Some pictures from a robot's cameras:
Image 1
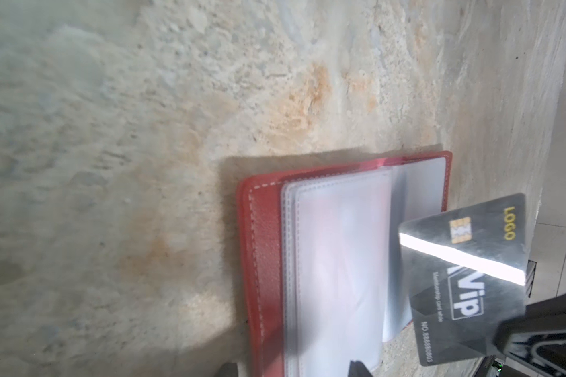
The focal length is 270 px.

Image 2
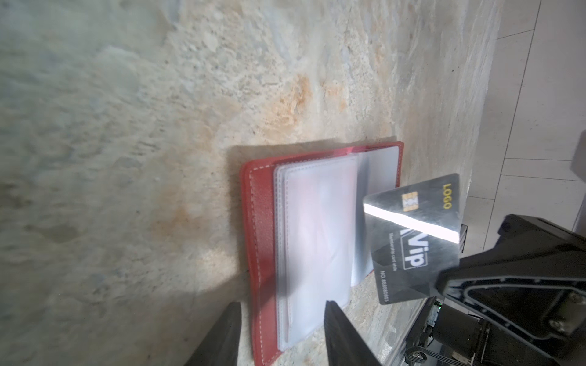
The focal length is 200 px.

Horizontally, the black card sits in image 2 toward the right.
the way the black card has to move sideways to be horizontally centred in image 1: left.
